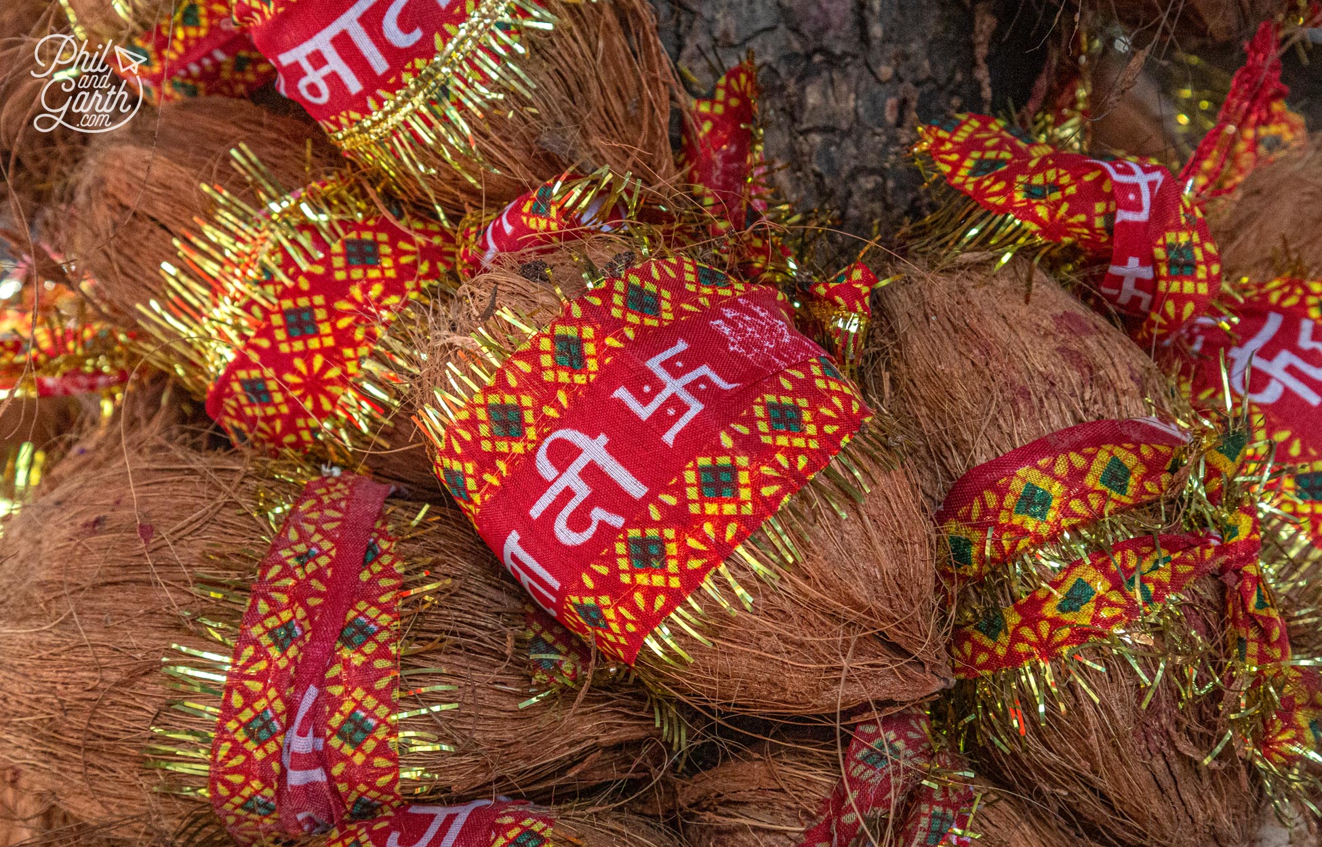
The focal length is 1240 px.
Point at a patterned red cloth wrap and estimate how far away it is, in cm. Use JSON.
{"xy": [643, 444], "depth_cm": 25.5}
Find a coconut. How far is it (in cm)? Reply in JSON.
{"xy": [811, 600], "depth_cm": 25.9}
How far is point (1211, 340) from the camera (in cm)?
32.4
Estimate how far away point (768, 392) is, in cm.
26.1
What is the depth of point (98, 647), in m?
0.28
